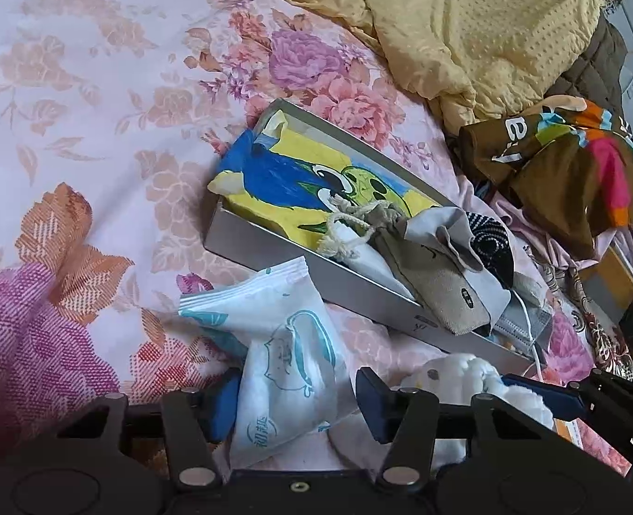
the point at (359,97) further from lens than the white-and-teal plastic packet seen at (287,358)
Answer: yes
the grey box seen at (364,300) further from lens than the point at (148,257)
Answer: yes
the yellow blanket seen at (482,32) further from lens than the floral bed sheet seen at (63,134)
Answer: yes
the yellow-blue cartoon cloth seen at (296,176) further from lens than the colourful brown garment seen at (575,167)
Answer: no
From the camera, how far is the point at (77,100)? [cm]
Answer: Depth: 15.7 centimeters.
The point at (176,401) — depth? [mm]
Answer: Depth: 86 millimeters.
